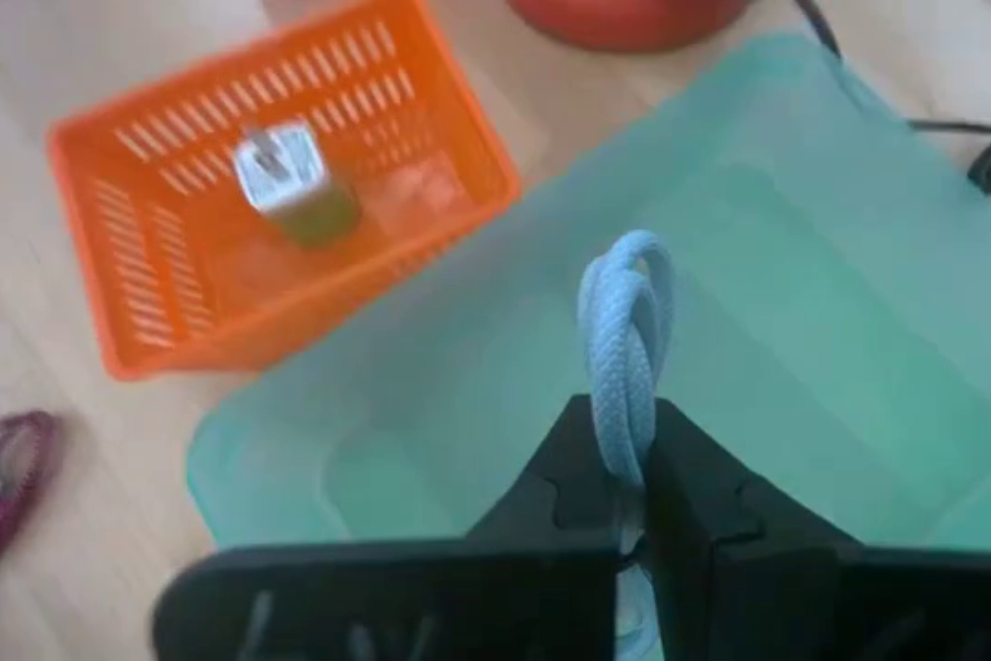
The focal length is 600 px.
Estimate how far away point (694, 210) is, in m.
0.275
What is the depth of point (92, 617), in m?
0.233
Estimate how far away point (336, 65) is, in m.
0.261
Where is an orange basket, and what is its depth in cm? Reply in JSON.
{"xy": [215, 296], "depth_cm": 26.6}
